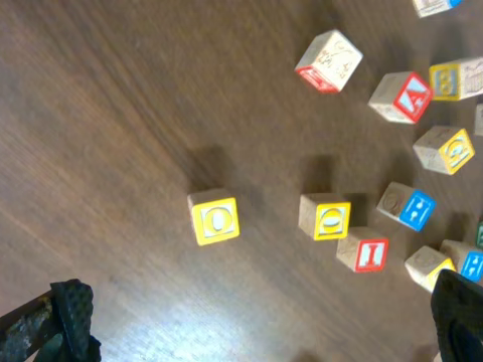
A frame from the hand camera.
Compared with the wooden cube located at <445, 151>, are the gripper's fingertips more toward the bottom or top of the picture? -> bottom
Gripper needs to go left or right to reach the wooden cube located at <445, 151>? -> right
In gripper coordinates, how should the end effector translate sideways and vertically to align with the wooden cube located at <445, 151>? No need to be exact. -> right 17 cm, then down 3 cm
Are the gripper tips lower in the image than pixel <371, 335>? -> no
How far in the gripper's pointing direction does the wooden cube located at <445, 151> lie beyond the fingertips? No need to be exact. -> ~19 cm
